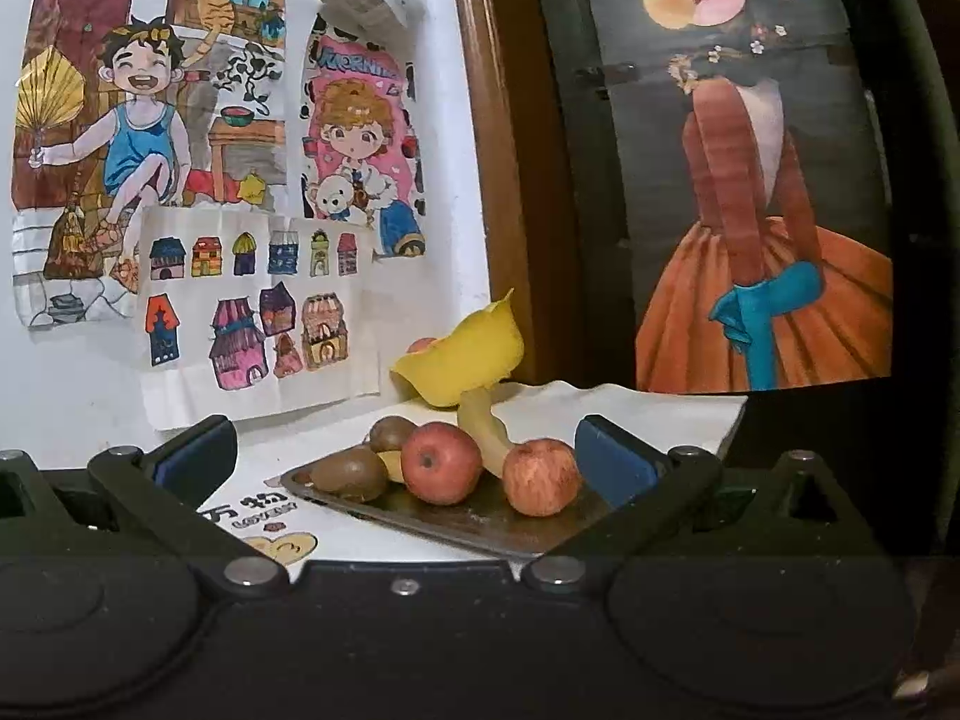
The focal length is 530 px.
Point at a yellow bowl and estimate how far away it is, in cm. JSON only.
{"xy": [483, 349], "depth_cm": 69.7}
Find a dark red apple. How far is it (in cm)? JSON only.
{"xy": [440, 457], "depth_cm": 40.8}
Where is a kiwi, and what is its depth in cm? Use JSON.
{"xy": [355, 473], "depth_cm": 42.9}
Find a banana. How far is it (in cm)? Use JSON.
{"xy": [475, 419], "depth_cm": 47.0}
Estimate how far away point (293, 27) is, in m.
0.704
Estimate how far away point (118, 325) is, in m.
0.517
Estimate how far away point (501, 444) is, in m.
0.438
